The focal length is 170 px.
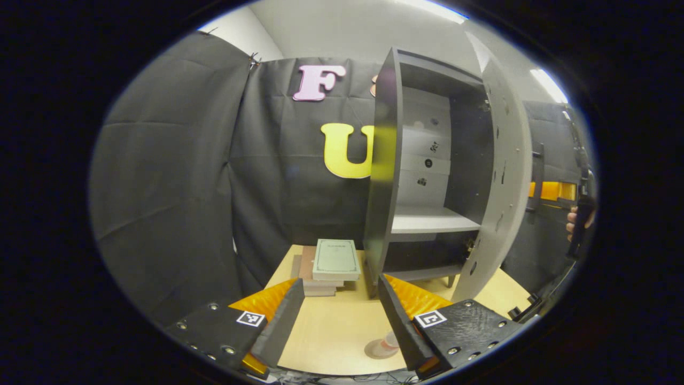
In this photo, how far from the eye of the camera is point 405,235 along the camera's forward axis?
74.0 centimetres

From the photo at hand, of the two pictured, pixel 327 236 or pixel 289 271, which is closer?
pixel 289 271

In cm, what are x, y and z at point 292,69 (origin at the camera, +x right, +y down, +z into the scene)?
(-30.3, -88.8, 75.4)

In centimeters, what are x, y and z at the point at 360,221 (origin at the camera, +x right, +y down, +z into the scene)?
(10.8, 16.0, 91.8)

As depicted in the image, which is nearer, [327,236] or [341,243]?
[341,243]

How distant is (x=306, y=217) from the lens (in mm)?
905

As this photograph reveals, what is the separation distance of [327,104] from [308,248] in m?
0.871

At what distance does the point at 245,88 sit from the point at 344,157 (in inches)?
31.76

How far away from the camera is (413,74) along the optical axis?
440 mm

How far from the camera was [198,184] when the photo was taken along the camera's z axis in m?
0.570

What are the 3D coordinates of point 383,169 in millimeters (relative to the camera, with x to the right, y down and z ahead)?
(134, -90, 509)

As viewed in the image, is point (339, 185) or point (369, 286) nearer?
point (369, 286)

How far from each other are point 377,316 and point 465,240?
0.460 m

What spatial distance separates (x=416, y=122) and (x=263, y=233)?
1.022 metres

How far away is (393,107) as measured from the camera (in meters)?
0.400

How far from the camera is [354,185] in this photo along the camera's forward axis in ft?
2.884

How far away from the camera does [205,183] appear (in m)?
0.610

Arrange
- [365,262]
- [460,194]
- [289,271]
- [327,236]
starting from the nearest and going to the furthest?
[460,194] < [289,271] < [365,262] < [327,236]

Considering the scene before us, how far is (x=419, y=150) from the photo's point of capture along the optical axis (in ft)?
2.242

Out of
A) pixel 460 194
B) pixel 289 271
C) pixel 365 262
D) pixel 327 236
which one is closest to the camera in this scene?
pixel 460 194

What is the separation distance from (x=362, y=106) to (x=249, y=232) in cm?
102.6

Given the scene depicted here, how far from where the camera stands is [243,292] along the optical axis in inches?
31.60

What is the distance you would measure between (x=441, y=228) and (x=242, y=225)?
3.119 feet
